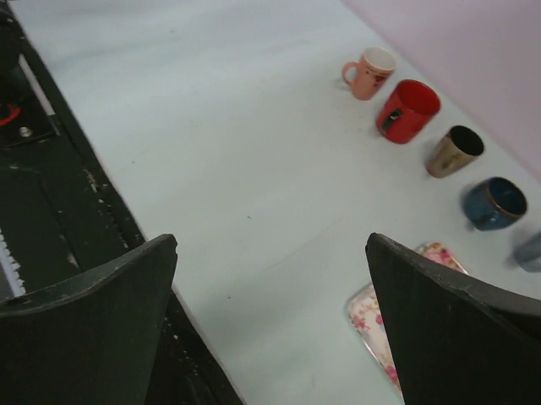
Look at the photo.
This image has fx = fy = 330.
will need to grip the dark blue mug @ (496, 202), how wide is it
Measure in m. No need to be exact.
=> ~0.10 m
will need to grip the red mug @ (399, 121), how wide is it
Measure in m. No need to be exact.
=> ~0.08 m
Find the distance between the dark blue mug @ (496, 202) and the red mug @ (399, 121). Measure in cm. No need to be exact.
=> ~21 cm
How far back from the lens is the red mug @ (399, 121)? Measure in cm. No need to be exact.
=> ~58 cm
